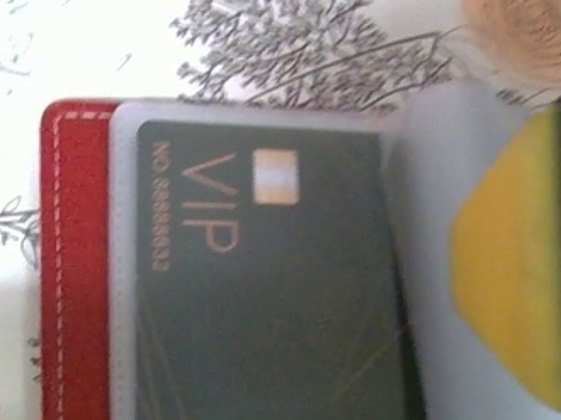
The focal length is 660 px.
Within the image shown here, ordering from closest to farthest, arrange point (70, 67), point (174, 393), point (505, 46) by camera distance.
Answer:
1. point (174, 393)
2. point (70, 67)
3. point (505, 46)

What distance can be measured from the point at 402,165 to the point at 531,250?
0.059m

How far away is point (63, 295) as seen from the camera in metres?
0.122

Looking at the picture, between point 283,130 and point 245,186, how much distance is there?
1.5cm

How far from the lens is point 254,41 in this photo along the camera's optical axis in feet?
0.500

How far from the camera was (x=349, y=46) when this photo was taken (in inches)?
6.15

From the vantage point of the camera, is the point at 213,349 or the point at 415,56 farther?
the point at 415,56

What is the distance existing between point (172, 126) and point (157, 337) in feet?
0.133

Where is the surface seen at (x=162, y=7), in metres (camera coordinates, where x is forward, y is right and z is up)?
(0.151, -0.026, 0.044)

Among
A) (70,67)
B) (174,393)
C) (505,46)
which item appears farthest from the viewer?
(505,46)

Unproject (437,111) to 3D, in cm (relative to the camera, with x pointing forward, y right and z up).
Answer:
(13.1, 3.1, 1.9)

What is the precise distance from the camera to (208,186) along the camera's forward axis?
128 mm

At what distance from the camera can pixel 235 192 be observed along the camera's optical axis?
129mm

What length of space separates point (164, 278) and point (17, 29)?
6.4 centimetres

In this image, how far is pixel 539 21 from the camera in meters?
0.168

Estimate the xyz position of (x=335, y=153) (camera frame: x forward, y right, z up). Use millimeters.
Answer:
(135, 11, 11)

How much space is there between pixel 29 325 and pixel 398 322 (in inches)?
2.76

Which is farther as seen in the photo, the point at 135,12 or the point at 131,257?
the point at 135,12

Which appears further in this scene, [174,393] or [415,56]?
[415,56]

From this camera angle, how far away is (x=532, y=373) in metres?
0.075

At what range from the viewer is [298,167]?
0.435 ft

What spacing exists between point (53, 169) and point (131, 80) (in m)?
0.027

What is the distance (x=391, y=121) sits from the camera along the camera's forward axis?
0.145 m
